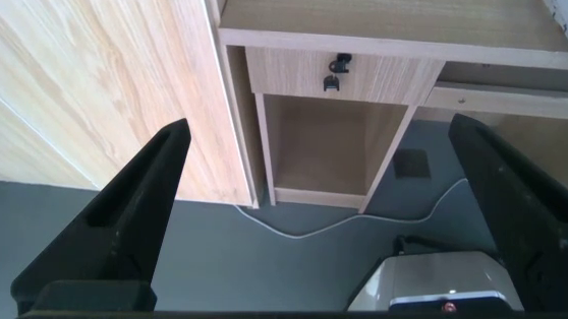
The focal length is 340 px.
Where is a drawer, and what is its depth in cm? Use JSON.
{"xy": [385, 79], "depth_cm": 52.1}
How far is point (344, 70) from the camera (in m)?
0.485
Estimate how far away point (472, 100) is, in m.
0.544
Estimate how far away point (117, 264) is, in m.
0.079
